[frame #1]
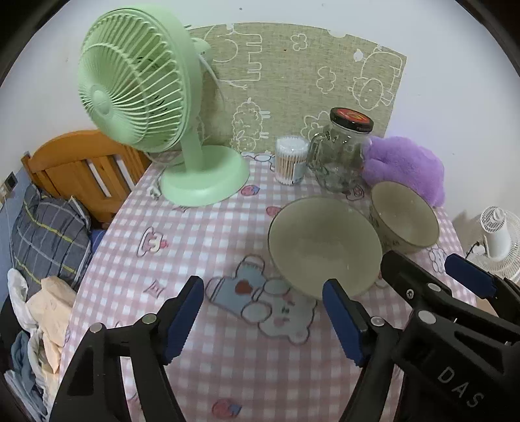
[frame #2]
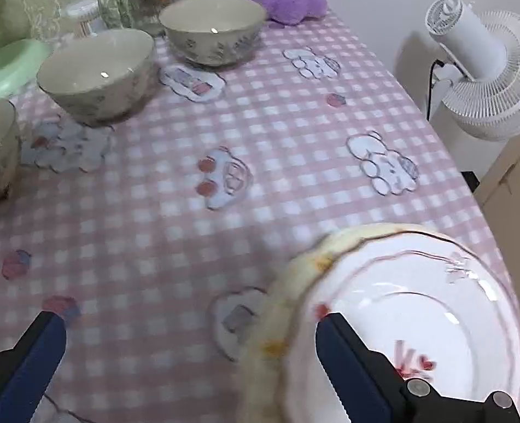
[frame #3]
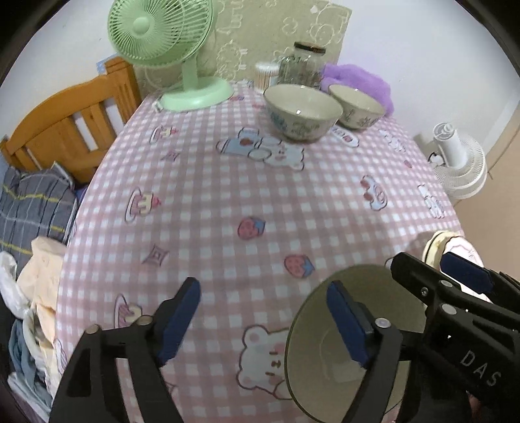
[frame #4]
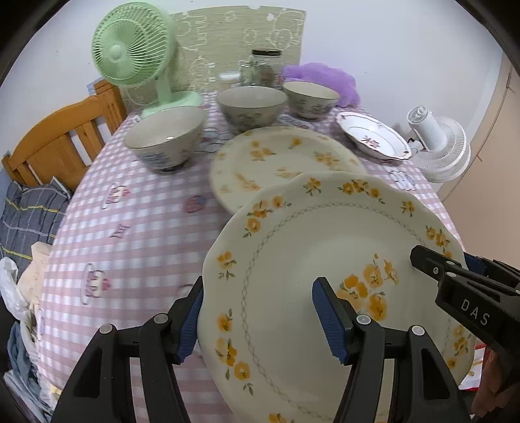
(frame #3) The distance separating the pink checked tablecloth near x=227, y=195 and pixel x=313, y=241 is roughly 11.6cm.
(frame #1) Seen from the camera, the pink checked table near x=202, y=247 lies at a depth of 26.9cm.
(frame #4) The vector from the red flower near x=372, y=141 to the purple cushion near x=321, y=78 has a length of 22.9cm.
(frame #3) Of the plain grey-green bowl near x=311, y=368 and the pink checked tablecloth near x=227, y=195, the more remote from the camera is the pink checked tablecloth.
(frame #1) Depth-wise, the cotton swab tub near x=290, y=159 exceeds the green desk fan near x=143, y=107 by 16.5cm.
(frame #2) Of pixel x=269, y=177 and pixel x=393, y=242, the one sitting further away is pixel x=269, y=177.
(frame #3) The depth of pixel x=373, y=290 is 12.8cm.
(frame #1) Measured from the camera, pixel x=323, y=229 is 23.6cm away.
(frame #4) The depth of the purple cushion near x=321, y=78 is 40.1cm.
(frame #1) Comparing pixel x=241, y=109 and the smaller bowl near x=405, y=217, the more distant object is pixel x=241, y=109.
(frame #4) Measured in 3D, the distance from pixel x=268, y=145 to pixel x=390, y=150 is 26.8cm.
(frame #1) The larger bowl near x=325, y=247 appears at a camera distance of 23.9cm.
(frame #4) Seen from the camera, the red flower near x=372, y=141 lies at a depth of 34.7cm.
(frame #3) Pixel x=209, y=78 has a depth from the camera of 38.6cm.
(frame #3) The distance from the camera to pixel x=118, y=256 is 18.9cm.
